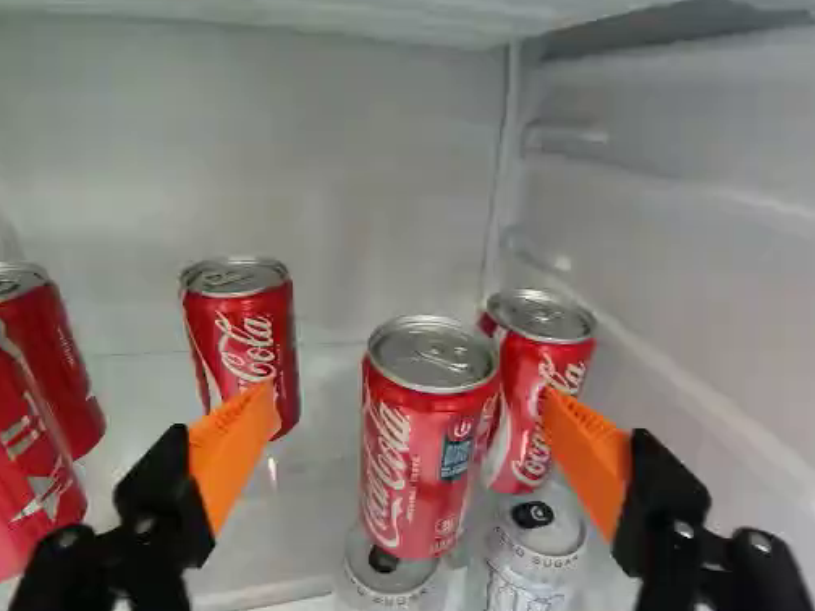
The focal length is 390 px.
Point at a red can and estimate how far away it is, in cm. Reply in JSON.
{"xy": [430, 367], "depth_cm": 14.7}
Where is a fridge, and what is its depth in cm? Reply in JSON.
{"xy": [437, 112], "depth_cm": 31.4}
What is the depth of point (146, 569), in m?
0.095
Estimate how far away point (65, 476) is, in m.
0.169
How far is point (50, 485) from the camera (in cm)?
16.2
